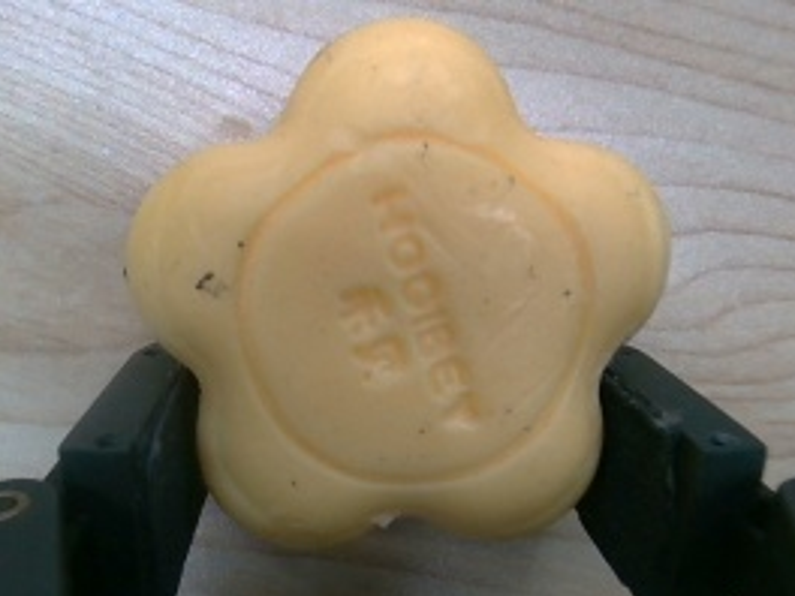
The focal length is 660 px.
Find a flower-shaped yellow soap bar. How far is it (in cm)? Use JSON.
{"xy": [395, 263], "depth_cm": 6.2}
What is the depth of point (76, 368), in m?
0.10
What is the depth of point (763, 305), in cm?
10.8
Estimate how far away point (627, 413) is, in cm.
7.7
